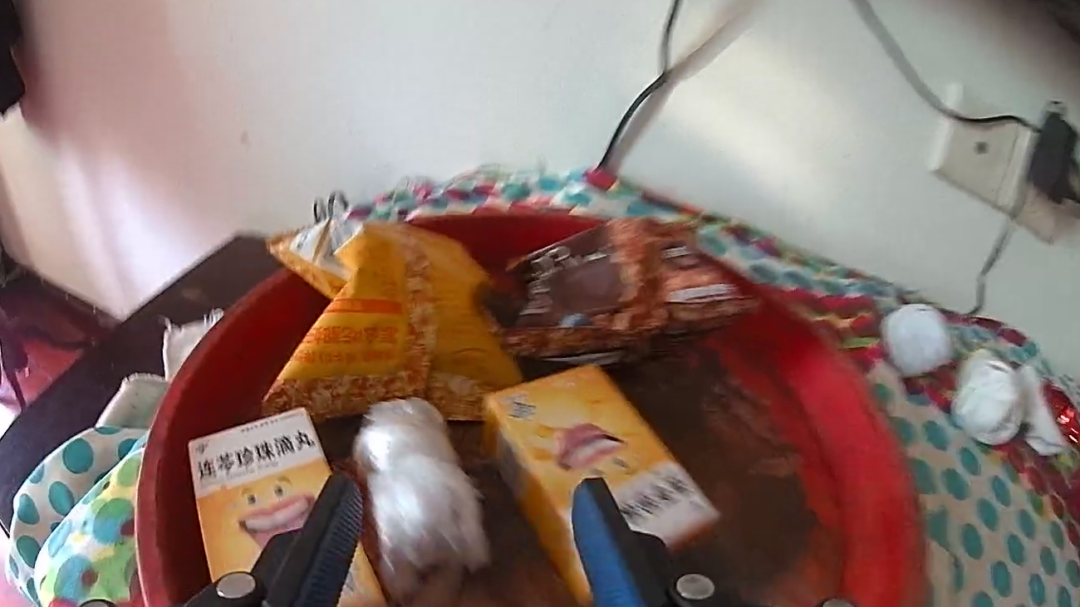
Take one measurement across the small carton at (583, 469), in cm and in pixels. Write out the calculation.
True span ≈ 5.7 cm
Opposite edges: (522, 509), (649, 428)
Span in pixels = √((649 − 522)² + (509 − 428)²) = 151 px
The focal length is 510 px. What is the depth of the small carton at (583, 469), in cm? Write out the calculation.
Distance = focal length × true span ÷ span in pixels = 510 × 5.7 ÷ 151 = 19.3 cm
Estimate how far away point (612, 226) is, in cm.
24.5
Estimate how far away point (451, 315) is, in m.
0.21
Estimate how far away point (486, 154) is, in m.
0.47
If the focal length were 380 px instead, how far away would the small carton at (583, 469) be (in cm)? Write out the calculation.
Distance = focal length × true span ÷ span in pixels = 380 × 5.7 ÷ 151 = 14.3 cm
